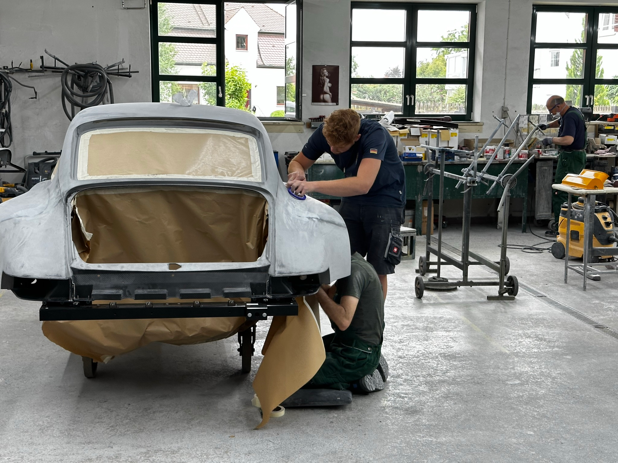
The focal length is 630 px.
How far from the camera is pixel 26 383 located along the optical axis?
3721mm

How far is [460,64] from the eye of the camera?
33.5 ft

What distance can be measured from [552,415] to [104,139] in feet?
9.34

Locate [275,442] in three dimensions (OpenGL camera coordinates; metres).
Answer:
(-0.16, -1.03, -3.06)

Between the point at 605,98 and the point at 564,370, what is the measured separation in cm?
816

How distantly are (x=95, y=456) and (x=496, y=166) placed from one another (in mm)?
7401

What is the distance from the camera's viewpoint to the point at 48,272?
2854 mm

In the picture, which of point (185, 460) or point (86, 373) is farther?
point (86, 373)

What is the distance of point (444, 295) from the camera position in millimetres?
5859

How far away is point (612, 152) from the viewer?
378 inches

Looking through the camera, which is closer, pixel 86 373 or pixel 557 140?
pixel 86 373

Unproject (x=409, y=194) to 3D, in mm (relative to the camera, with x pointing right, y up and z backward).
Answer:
(1419, 519, -8906)

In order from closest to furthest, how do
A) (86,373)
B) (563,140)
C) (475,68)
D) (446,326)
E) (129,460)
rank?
(129,460)
(86,373)
(446,326)
(563,140)
(475,68)

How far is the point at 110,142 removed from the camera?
11.1 ft

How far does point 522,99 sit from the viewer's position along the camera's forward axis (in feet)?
33.0

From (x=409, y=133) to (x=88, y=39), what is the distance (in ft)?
15.9

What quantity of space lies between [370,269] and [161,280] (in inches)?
46.4

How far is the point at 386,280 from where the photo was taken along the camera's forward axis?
14.7 ft

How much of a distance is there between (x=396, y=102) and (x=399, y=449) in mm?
7978

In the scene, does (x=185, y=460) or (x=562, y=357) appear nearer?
(x=185, y=460)

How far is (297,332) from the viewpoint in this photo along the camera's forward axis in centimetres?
317

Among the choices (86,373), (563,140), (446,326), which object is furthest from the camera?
(563,140)

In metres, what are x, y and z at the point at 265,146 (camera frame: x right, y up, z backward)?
(-0.24, 0.48, -3.56)
